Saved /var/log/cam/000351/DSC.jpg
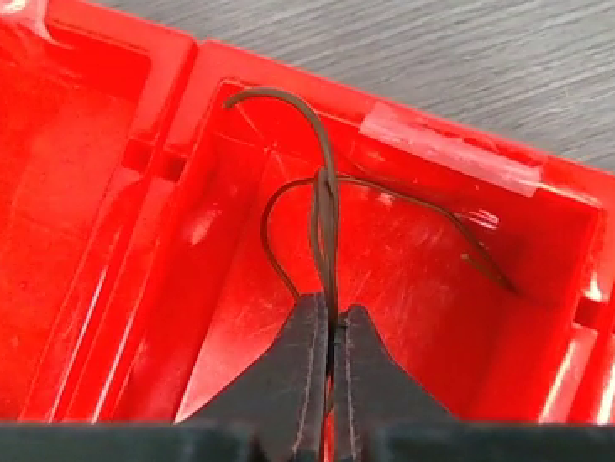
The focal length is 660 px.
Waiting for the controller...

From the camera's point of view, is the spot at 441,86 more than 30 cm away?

Nope.

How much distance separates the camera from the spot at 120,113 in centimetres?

Approximately 25.2 cm.

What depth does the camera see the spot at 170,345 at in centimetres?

Approximately 20.7 cm.

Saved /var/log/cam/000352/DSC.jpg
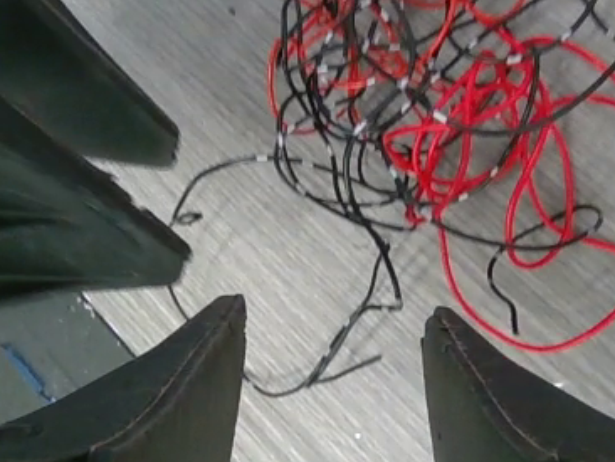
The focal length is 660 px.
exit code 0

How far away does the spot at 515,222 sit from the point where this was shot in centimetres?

Approximately 20.3 cm.

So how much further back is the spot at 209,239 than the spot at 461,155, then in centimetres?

Approximately 5.9 cm.

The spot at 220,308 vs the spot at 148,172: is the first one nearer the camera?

Yep.

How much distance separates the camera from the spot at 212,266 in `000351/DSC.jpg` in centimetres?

Approximately 21.9 cm.

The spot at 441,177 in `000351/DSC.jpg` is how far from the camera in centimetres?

Approximately 17.3 cm.

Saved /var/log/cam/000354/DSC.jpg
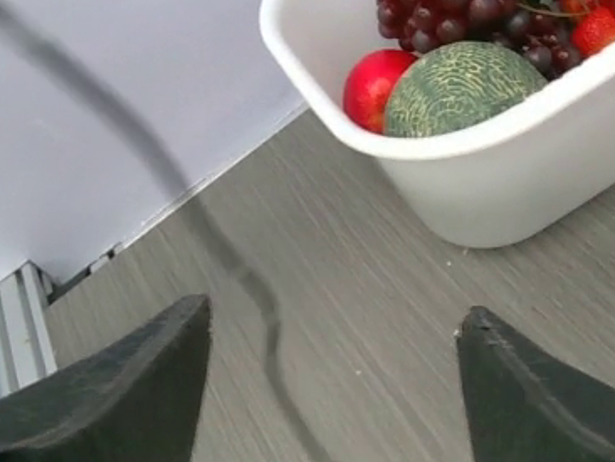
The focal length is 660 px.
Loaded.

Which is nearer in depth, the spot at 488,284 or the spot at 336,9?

The spot at 488,284.

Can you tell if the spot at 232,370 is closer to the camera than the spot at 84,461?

Nope.

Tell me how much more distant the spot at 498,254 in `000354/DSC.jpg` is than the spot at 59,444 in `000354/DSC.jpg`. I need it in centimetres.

Approximately 38.3 cm.

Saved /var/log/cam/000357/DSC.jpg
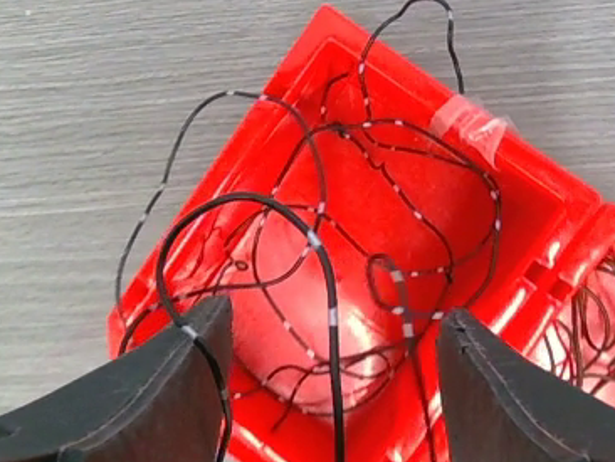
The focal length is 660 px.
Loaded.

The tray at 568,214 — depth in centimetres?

Approximately 22.1 cm.

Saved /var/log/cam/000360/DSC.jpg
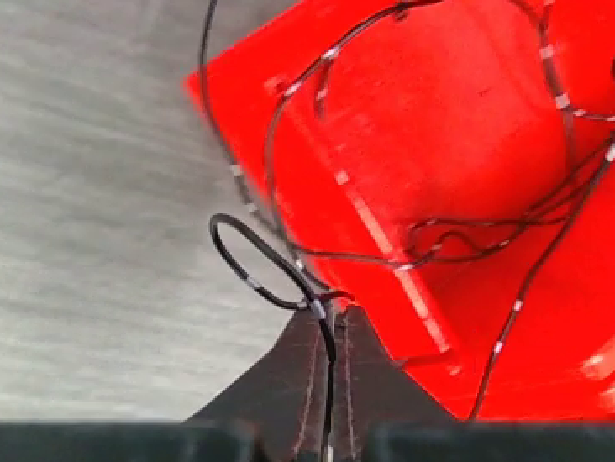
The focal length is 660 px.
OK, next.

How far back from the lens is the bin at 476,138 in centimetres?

Approximately 22.9 cm.

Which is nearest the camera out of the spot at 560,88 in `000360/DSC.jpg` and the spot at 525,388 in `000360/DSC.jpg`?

The spot at 525,388 in `000360/DSC.jpg`.

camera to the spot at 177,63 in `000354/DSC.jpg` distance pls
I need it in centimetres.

Approximately 63.2 cm.

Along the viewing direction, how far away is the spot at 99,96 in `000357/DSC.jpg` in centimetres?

Approximately 32.4 cm.

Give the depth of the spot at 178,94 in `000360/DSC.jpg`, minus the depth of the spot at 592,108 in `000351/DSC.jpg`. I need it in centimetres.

-4.0 cm.

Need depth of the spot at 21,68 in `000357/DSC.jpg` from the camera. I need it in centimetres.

Approximately 32.9 cm.

